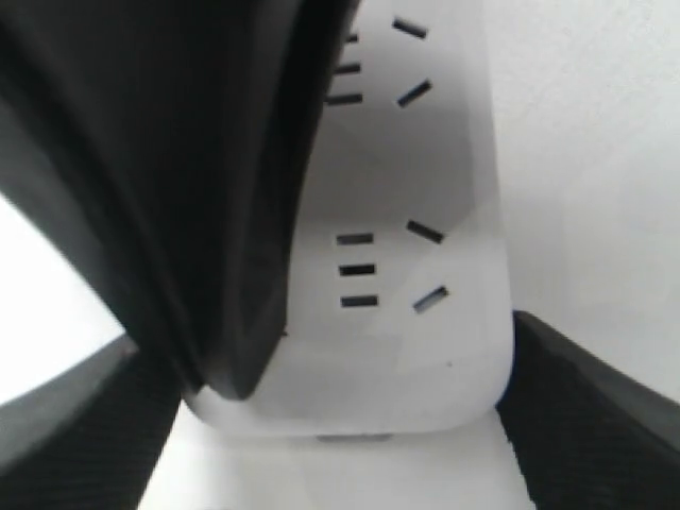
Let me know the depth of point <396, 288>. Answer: ~4.0 inches
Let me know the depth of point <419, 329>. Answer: ~4.0 inches
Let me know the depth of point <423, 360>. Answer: ~3.9 inches
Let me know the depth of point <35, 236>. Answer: ~6.0 inches
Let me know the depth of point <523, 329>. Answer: ~4.2 inches
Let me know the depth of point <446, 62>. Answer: ~4.1 inches
